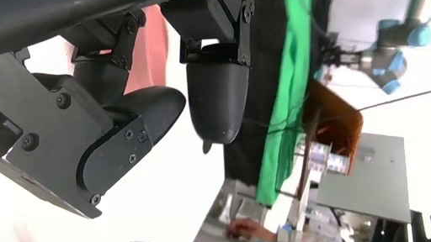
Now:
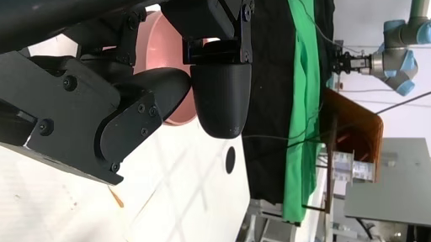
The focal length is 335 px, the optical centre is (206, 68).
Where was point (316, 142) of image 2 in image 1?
[296, 131]
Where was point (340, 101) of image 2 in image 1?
[326, 94]
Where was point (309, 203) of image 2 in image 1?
[282, 189]
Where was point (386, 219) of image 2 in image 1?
[355, 210]
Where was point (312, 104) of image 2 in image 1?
[297, 94]
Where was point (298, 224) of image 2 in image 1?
[269, 207]
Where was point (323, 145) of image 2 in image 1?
[304, 135]
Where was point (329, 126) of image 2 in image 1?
[311, 117]
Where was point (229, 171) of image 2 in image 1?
[207, 151]
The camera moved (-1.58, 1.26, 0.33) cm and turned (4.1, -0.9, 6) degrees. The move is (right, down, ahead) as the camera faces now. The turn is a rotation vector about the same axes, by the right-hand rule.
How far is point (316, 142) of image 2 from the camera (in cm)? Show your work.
Match in image 1: (296, 131)
Lens distortion: small
Corrected for the turn = (296, 131) rotated by (-4.1, 0.9, -6) degrees = (311, 146)
Disparity in x = 311 - 316 = -5 px, too small to triangulate
Depth ≈ 105.4 cm
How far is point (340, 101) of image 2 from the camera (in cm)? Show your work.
Match in image 1: (326, 94)
Lens distortion: small
Corrected for the turn = (326, 94) rotated by (-4.1, 0.9, -6) degrees = (336, 105)
Disparity in x = 336 - 340 = -4 px, too small to triangulate
Depth ≈ 114.5 cm
